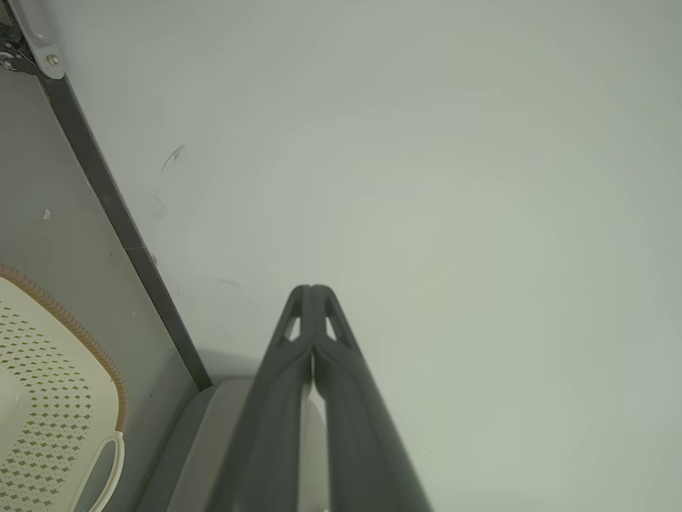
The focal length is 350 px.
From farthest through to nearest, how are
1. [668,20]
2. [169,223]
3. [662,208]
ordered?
[169,223]
[662,208]
[668,20]

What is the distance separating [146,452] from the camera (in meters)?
0.672

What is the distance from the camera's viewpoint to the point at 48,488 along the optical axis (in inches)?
13.95

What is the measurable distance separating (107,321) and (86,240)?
0.511 ft

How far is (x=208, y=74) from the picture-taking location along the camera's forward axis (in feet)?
1.529

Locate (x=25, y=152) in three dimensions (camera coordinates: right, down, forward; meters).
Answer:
(-0.470, -0.154, 0.465)

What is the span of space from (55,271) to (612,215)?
83.9 cm

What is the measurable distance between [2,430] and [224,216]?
1.375 feet

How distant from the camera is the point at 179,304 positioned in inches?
28.91

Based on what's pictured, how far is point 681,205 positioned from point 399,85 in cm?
41.4

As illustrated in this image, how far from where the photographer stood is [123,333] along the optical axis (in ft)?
2.146

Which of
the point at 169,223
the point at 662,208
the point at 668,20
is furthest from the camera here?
the point at 169,223

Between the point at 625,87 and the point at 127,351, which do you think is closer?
the point at 625,87

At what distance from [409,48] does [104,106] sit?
45.6cm

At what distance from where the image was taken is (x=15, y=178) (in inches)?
17.71

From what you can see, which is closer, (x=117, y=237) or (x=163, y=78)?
(x=163, y=78)

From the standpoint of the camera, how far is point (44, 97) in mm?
494

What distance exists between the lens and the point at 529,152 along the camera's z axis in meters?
0.480

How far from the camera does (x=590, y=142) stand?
1.489 feet

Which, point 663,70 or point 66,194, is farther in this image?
point 66,194

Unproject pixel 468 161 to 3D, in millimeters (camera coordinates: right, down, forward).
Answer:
(184, -136, 509)

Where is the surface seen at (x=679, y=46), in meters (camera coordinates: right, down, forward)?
(0.400, -0.247, 0.398)

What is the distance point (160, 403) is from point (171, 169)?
0.519 meters
